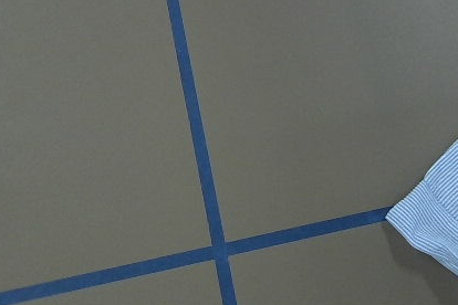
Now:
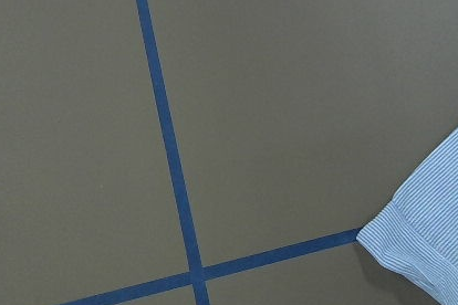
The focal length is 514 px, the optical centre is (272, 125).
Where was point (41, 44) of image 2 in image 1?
[60, 6]
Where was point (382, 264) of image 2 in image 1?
[412, 245]
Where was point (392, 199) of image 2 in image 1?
[423, 178]
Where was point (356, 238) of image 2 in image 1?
[386, 217]
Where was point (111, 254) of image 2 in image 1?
[130, 226]
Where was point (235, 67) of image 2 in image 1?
[262, 37]
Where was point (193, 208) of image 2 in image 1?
[216, 181]
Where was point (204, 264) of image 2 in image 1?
[227, 239]
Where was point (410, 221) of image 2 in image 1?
[442, 202]
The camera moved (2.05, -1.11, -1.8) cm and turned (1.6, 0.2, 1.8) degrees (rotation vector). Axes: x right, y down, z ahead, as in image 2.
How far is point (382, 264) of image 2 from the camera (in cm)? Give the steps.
In image 1: (412, 245)
Lens distortion: small
With the camera's turn undone = (412, 245) rotated by (-1.6, -0.2, -1.8) degrees = (415, 256)
Parallax in x = 415 - 382 = 33 px
Pixels from centre = 415 - 272 = 143 px
Depth = (focal length * move right - pixels from centre * move ahead) / parallax = (514 * 2.05 - 143 * (-1.8)) / 33 = (1053.7 - (-257.4)) / 33 = 1311.1 / 33 = 39.7 cm
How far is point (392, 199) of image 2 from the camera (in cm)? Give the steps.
In image 1: (423, 178)
Lens distortion: small
With the camera's turn undone = (423, 178) rotated by (-1.6, -0.2, -1.8) degrees = (423, 188)
Parallax in x = 423 - 392 = 31 px
Pixels from centre = 423 - 272 = 151 px
Depth = (focal length * move right - pixels from centre * move ahead) / parallax = (514 * 2.05 - 151 * (-1.8)) / 31 = (1053.7 - (-271.8)) / 31 = 1325.5 / 31 = 42.8 cm
